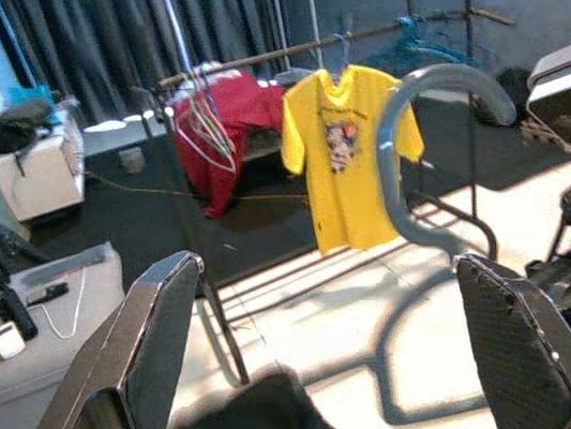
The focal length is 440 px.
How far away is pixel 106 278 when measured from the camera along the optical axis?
120.4cm

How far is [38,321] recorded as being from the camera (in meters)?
1.062

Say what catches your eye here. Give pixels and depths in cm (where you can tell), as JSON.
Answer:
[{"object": "hook", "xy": [387, 161]}, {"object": "yellow shirt", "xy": [345, 161], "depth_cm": 130.9}]

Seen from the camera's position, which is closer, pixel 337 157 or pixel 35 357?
pixel 35 357

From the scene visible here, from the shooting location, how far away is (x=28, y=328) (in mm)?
1023

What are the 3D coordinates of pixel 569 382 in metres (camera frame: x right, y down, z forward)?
(0.045, 0.027, 0.068)

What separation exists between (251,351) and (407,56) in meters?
0.966

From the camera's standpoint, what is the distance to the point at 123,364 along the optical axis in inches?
2.80

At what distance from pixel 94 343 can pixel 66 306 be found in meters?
1.168

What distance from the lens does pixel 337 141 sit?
50.52 inches

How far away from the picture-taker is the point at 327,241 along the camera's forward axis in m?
1.509

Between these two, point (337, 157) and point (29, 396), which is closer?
point (29, 396)

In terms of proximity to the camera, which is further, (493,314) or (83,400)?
(493,314)

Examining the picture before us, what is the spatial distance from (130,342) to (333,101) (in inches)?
46.78

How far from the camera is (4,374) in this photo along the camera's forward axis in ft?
3.128

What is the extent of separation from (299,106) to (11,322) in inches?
37.11

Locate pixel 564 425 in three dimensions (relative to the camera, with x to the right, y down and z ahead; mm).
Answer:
(45, 34, 68)

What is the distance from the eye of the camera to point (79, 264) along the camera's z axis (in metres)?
1.270
